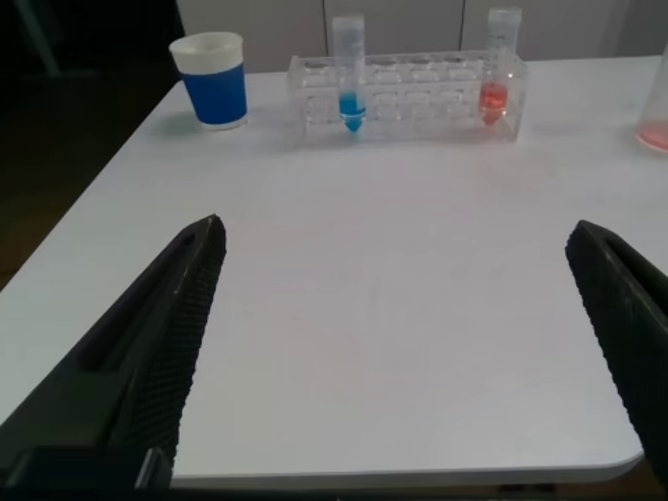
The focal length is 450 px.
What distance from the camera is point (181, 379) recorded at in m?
0.090

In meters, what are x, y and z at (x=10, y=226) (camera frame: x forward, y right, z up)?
(1.792, -1.256, 0.095)

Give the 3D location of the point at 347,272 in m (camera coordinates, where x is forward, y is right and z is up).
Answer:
(0.330, 0.010, -0.016)

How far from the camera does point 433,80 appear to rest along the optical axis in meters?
0.443

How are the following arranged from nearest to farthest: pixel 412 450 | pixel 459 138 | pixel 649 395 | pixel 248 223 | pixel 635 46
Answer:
pixel 649 395 → pixel 412 450 → pixel 248 223 → pixel 459 138 → pixel 635 46

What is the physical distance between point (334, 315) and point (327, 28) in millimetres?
1200

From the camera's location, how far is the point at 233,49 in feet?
1.571

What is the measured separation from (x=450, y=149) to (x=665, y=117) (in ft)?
0.675

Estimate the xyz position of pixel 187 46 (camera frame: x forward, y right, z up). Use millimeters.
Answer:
(502, -162, 225)

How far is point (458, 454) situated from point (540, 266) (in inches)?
6.25

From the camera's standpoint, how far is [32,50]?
3.088 metres

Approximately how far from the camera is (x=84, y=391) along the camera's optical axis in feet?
0.233

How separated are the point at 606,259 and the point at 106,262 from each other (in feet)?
1.167

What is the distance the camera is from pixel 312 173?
441 mm

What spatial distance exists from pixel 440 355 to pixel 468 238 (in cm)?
11.7

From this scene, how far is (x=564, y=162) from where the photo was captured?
1.397ft

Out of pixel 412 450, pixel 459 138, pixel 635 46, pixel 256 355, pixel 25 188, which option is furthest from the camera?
pixel 25 188

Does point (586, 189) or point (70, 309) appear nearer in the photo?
point (70, 309)

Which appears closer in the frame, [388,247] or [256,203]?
[388,247]

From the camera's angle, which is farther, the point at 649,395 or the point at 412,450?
the point at 412,450

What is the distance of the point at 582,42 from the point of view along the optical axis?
3.509ft

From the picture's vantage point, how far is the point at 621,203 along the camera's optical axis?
0.368 m

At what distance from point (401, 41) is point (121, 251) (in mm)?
1176
